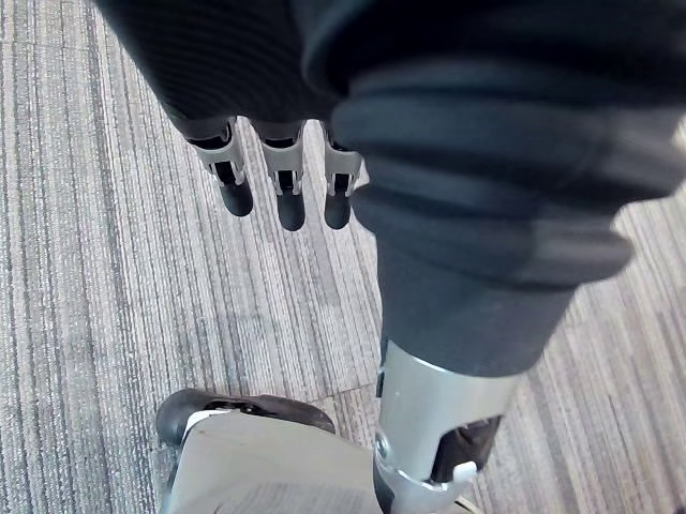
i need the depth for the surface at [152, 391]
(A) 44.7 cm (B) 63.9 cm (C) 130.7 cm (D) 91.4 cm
(A) 44.7 cm
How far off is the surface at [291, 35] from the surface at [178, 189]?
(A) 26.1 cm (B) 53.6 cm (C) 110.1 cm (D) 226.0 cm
(B) 53.6 cm
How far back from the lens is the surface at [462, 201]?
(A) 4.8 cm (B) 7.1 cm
(A) 4.8 cm
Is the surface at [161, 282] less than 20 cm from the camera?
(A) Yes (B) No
(B) No
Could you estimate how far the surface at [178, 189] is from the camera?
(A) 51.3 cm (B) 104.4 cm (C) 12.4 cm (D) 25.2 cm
(A) 51.3 cm
